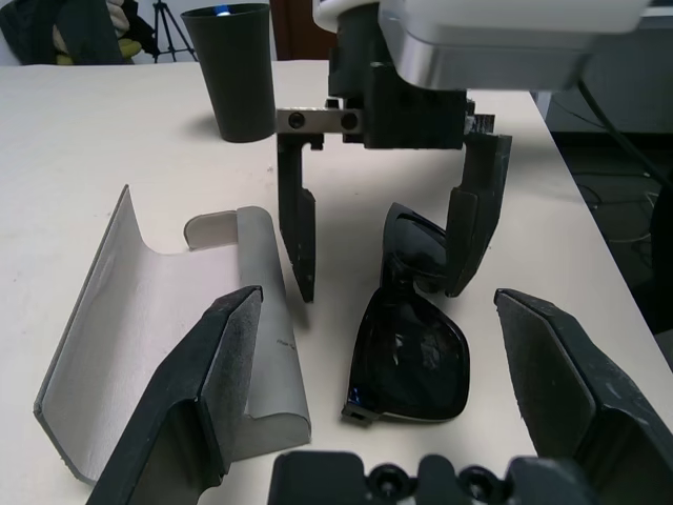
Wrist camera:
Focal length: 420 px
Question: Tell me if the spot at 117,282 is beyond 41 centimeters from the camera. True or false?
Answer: False

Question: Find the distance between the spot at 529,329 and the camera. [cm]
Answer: 9.9 centimeters

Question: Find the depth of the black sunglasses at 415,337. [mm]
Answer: 180 millimeters

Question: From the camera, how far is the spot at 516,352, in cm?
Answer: 10.5 centimeters

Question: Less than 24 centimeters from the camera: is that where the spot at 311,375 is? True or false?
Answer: True

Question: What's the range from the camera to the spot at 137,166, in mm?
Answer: 391 millimeters

